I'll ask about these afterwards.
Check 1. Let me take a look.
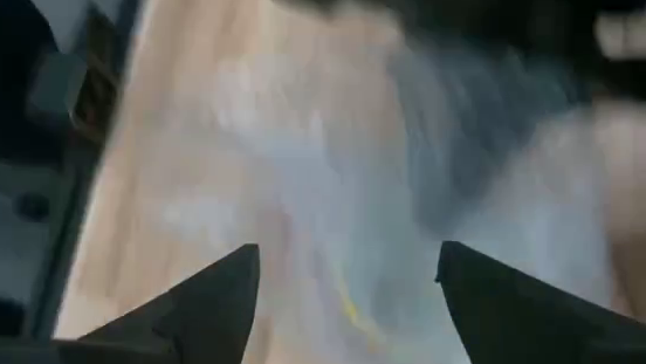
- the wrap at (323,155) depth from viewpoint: 28 cm
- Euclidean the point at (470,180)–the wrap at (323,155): 11 cm
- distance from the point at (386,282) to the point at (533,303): 20 cm
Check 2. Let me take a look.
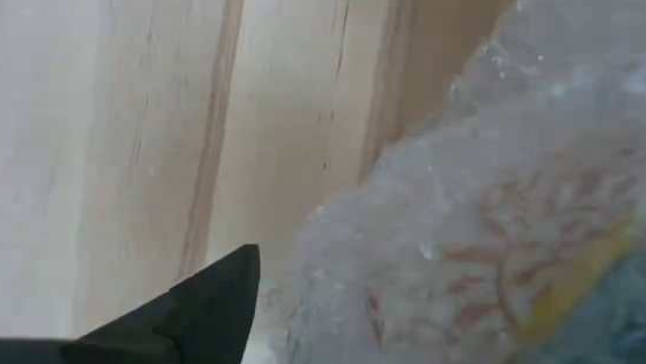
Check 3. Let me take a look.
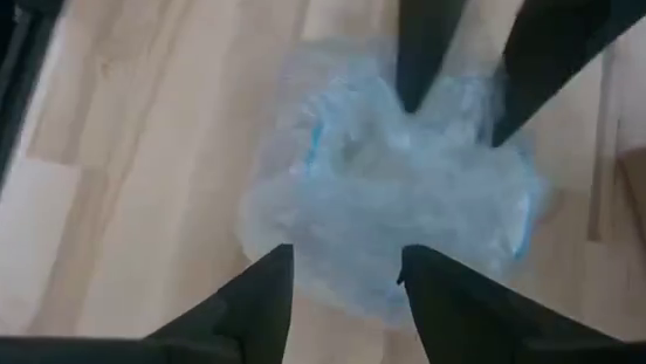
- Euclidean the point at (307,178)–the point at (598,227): 21 cm
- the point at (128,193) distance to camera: 21 cm
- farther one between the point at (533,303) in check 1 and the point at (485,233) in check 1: the point at (485,233) in check 1
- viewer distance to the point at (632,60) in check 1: 16 cm
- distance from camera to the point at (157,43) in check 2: 12 cm
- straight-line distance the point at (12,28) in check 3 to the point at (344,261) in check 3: 24 cm
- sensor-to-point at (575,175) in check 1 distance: 31 cm
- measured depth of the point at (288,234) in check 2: 13 cm
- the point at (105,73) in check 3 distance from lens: 22 cm
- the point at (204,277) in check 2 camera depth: 8 cm
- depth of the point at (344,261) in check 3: 22 cm
